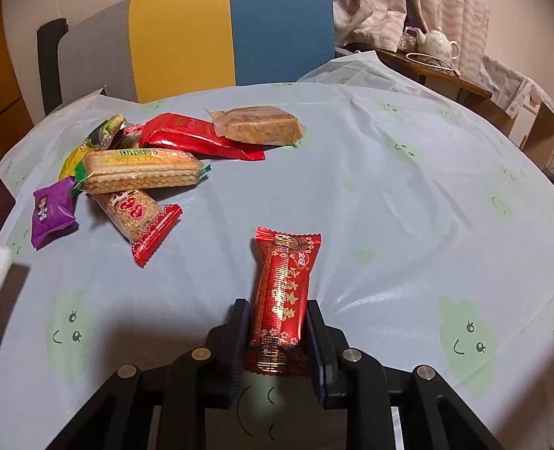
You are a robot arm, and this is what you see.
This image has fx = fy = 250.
Q: Depth-wise, which is further back, the red snack bar @ (283, 296) or the red packet @ (192, 136)?
A: red packet
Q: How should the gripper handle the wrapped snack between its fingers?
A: Close gently on its sides so that the snack inside isn't crushed.
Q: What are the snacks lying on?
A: A table with a pale patterned cover.
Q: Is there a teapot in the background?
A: Yes, a white teapot is in the background.
Q: Tell me how far into the scene the point @ (261, 124) sits, measured from the camera. Measure in m.
A: 0.208
Q: How much distance separates the camera from the red-ended biscuit pack @ (137, 215)? Measure in m.
A: 0.141
